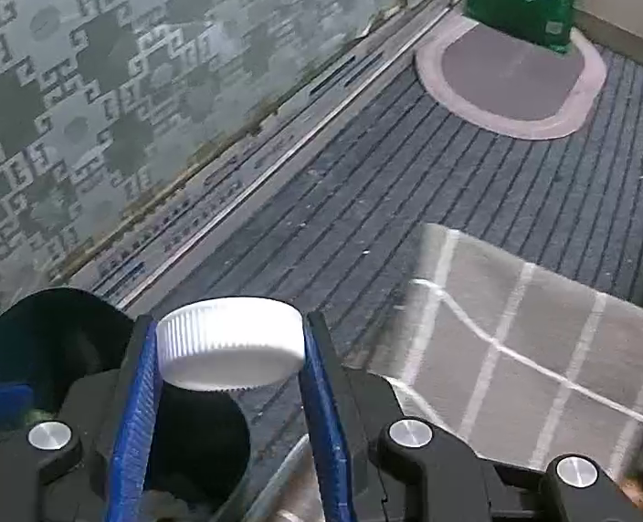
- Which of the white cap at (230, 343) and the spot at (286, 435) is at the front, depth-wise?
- the white cap at (230, 343)
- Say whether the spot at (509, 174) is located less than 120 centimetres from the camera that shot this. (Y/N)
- Y
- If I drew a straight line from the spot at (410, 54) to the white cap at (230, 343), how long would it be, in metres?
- 1.09 metres
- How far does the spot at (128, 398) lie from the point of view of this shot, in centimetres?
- 9 centimetres
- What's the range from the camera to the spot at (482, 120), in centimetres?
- 99 centimetres
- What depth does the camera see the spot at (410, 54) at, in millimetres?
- 1080 millimetres
